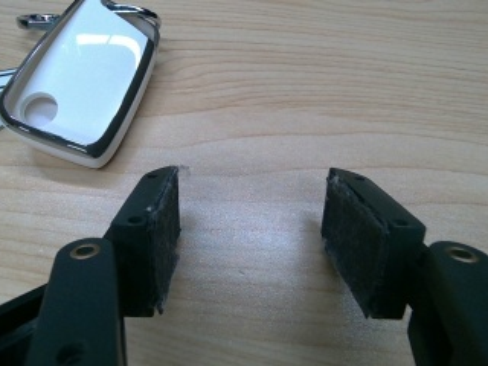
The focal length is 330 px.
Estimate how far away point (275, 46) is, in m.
0.16
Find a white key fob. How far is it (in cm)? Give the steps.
Position in the image: (69, 99)
Edges: (33, 49), (137, 101)
Size in pixels = √((137 - 33)² + (101 - 49)²) = 116 px
Physical size ≈ 4.1 cm
Distance from the camera = focal length × physical size / size in pixels = 330 × 4.1 / 116 = 11.7 cm
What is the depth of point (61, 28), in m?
0.12
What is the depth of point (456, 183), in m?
0.12
